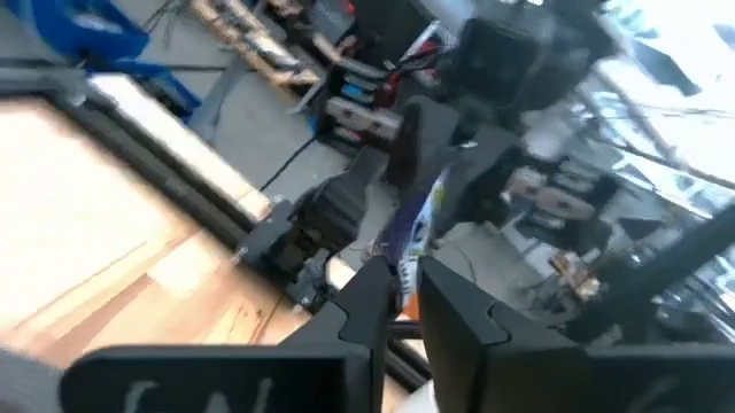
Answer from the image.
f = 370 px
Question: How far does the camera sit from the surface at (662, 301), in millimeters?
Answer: Close to 465 millimeters.

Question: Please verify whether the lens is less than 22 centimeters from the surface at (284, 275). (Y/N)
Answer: N

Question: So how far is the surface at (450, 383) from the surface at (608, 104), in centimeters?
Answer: The distance is about 467.7 centimeters.

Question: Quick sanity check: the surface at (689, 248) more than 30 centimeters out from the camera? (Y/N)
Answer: Y

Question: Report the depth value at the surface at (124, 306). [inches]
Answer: 13.6 inches or so.

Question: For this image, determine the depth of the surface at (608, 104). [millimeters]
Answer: 3874 millimeters, roughly.

